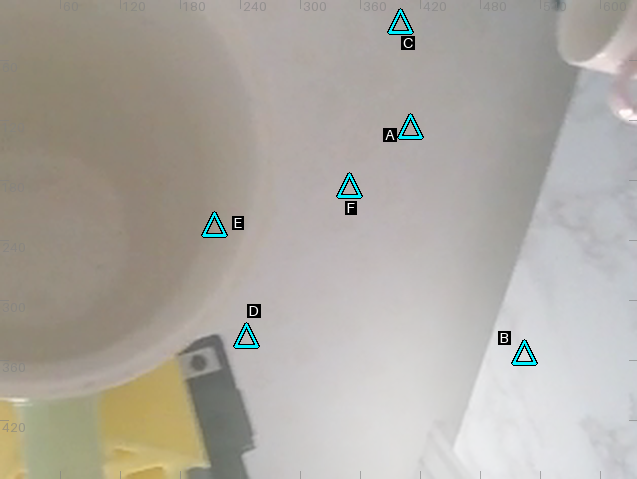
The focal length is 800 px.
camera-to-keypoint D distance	0.762 metres
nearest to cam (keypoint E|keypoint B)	keypoint E
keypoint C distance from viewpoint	0.718 metres
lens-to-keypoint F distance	0.745 metres
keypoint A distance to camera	0.742 metres
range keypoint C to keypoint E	0.604 metres
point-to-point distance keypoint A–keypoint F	0.076 metres
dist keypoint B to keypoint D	0.249 metres
